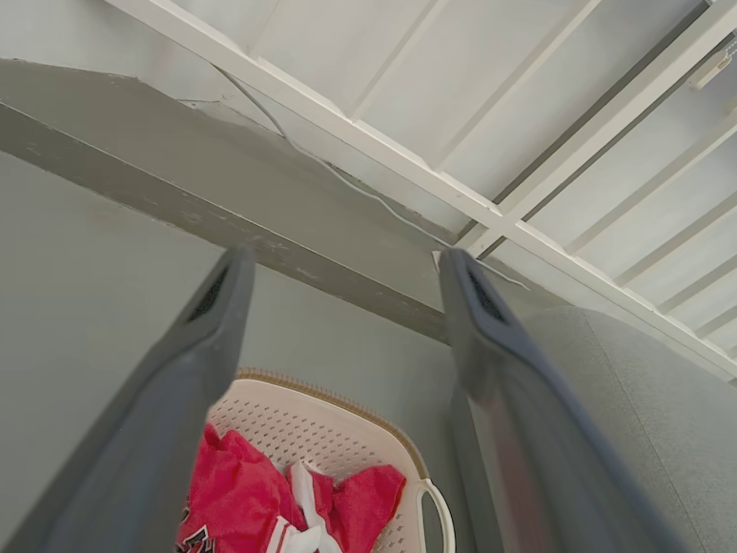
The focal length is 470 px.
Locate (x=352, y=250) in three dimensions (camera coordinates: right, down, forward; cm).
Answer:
(-3.0, -4.8, 84.5)

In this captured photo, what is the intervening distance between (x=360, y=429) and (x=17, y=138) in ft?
1.919

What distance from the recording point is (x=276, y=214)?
772mm

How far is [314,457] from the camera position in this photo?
0.538 metres

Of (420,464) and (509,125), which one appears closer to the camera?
(420,464)

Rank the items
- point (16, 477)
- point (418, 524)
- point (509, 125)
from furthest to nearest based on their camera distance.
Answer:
point (509, 125) > point (418, 524) > point (16, 477)

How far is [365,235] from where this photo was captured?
0.907 meters

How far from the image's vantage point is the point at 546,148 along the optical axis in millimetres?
1071

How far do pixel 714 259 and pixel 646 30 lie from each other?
57.7 centimetres

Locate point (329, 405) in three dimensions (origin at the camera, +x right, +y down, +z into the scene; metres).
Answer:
(-0.043, 0.138, 0.509)

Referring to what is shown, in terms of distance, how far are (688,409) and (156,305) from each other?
67.1cm

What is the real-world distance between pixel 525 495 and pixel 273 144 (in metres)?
0.921

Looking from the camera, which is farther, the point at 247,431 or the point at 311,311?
the point at 311,311

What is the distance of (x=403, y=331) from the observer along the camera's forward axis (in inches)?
35.74

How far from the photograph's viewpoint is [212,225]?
70.7cm

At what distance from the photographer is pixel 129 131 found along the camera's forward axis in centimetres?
66.5

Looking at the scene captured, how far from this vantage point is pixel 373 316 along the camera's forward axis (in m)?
0.879
